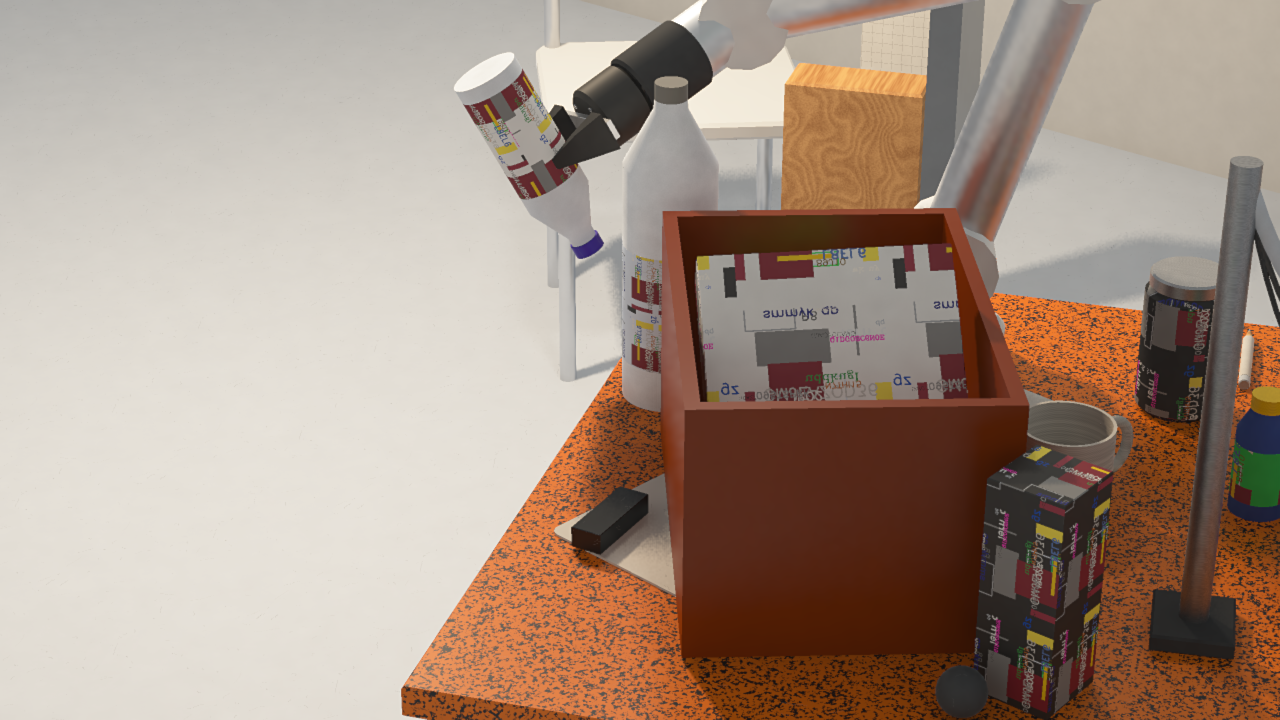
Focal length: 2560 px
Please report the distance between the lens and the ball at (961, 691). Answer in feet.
Roughly 6.3 feet.

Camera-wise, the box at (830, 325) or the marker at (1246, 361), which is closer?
The box.

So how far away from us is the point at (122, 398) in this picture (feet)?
Roughly 14.0 feet.

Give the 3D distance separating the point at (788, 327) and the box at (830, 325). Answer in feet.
Roughly 0.1 feet.

